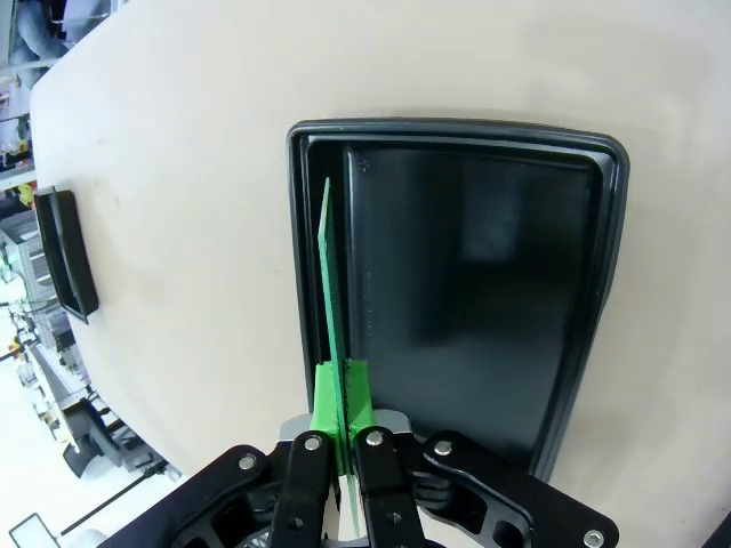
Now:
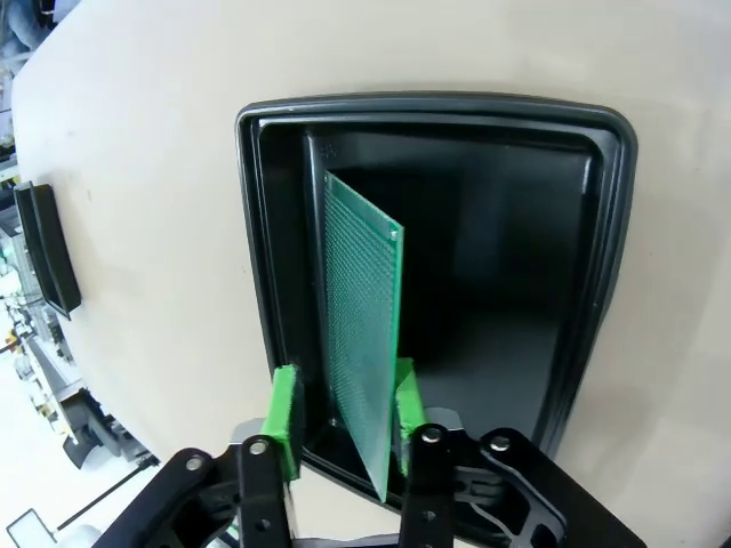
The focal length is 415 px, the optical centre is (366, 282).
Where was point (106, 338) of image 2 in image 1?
[124, 342]
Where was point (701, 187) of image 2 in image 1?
[685, 199]
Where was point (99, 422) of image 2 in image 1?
[101, 432]
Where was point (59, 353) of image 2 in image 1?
[62, 362]
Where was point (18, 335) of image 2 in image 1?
[22, 342]
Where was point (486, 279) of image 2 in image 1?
[502, 279]
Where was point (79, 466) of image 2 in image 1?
[79, 475]
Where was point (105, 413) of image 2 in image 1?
[109, 422]
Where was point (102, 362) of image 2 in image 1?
[117, 366]
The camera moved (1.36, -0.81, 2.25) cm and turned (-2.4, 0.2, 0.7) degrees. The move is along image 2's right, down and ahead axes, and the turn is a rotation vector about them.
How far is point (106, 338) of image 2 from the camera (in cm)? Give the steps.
In image 1: (124, 342)
Lens distortion: too large to triangulate
Depth: about 44.5 cm
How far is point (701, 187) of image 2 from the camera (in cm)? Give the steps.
In image 1: (685, 199)
Lens distortion: too large to triangulate
Depth: about 9.7 cm
